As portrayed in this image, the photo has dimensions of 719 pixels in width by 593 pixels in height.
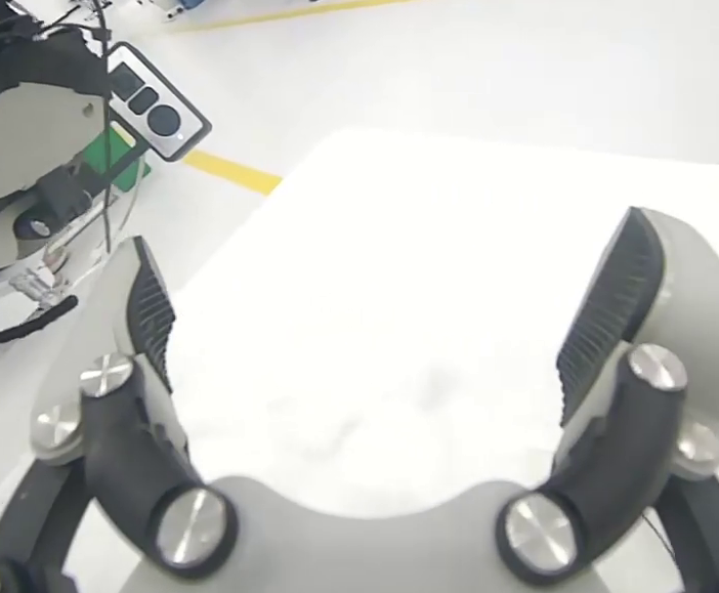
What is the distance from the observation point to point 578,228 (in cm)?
33.4

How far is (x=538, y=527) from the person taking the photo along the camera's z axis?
0.193 ft

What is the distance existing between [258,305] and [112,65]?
265 millimetres

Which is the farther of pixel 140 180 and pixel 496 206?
pixel 140 180

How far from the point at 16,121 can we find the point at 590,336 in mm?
176

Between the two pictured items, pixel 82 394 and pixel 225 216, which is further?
pixel 225 216

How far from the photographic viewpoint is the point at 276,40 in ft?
9.293

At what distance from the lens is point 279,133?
6.809 feet

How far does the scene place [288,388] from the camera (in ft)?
1.271

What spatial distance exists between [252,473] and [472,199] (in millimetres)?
278

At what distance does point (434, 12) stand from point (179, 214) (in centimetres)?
160.8

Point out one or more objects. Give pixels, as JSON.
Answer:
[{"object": "upright tie", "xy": [106, 141]}]

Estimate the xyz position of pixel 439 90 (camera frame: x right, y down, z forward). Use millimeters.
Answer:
(326, -836, 1707)

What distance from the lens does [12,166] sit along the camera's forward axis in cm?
15.3

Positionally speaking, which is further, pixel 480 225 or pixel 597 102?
pixel 597 102

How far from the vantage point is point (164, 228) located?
2036mm

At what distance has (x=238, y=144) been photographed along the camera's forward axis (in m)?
2.187

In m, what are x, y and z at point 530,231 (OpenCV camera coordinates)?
(0.135, -0.054, 0.354)
